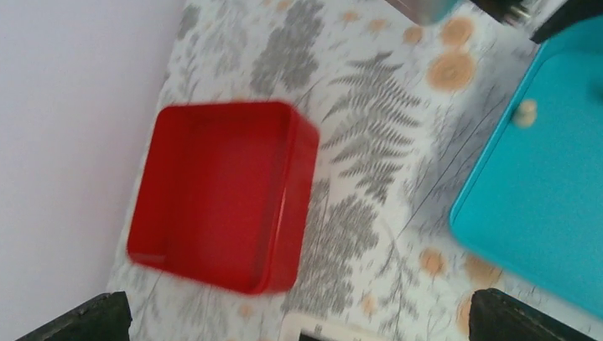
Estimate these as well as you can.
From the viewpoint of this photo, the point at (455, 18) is 0.352 metres away.
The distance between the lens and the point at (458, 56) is 0.341 metres.
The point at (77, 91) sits 0.411 metres from the camera.
